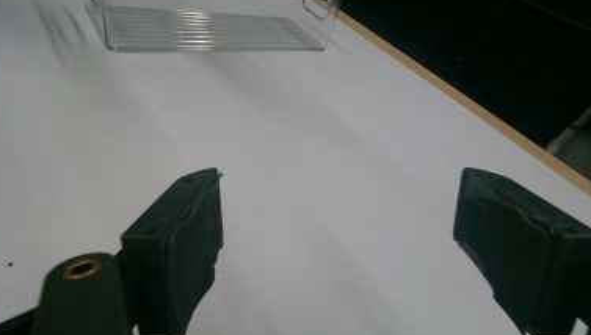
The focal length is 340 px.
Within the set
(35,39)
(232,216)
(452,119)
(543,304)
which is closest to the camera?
(543,304)

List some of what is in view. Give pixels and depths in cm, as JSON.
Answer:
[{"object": "tray", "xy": [212, 28], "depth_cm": 38.7}]

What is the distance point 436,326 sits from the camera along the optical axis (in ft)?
0.606

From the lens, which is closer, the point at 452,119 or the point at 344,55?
the point at 452,119

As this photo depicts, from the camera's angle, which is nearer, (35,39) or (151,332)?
(151,332)

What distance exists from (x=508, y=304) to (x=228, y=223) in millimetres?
154

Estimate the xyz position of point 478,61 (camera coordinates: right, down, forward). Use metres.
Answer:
(0.825, -0.476, 1.493)

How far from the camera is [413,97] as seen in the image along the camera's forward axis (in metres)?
0.406

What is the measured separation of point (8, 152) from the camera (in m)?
0.198

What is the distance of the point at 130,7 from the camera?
14.58 inches

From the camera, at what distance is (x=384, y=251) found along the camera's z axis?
21.6cm

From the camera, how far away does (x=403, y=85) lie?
1.395ft

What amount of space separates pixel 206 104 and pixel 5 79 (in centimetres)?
13.3

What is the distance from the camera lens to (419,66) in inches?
22.17

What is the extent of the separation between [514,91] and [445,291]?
6.293 feet

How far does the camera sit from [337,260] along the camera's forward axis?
20.1 cm

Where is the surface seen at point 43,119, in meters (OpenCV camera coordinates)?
(-0.161, -0.031, 0.223)

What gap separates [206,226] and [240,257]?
0.360ft
